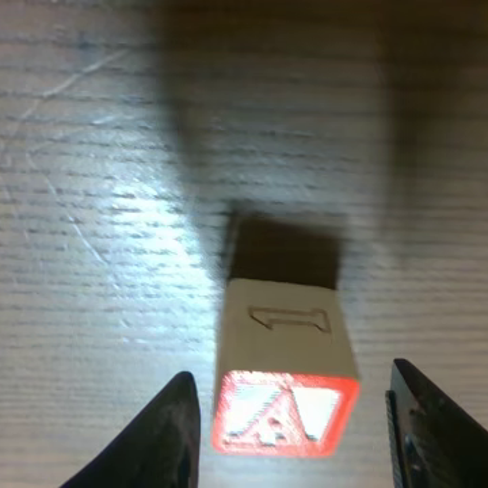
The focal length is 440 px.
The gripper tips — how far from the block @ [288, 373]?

9 mm

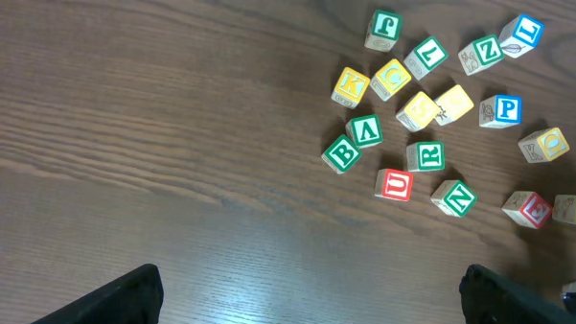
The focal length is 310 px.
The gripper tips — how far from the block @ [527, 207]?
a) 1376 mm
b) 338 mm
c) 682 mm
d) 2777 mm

b) 338 mm

